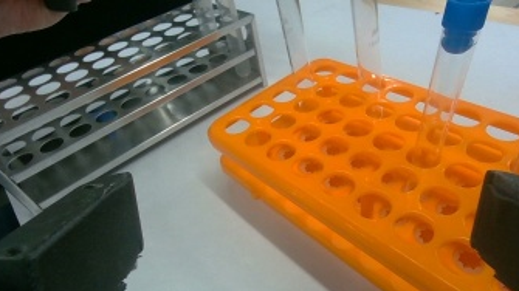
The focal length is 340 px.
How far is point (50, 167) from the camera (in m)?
0.268
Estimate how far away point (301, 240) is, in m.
0.216
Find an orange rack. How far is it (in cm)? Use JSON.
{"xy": [315, 143], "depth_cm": 20.4}
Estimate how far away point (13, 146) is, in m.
0.258
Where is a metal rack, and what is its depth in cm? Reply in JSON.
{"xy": [36, 150], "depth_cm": 25.7}
